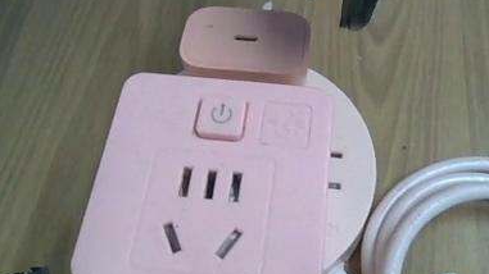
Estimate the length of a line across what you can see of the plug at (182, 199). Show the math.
Real size: about 5.8 cm
Opposite edges: (91, 191), (325, 213)
Apparent size = sqrt((325 - 91)^2 + (213 - 191)^2) = 235 px
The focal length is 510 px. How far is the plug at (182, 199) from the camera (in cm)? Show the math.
Distance from the camera = focal length * real size / apparent size = 510 * 5.8 / 235 = 12.6 cm
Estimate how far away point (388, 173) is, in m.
0.22
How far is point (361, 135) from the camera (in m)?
0.20
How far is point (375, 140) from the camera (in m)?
0.23
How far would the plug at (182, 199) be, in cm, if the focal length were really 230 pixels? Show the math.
Distance from the camera = focal length * real size / apparent size = 230 * 5.8 / 235 = 5.7 cm
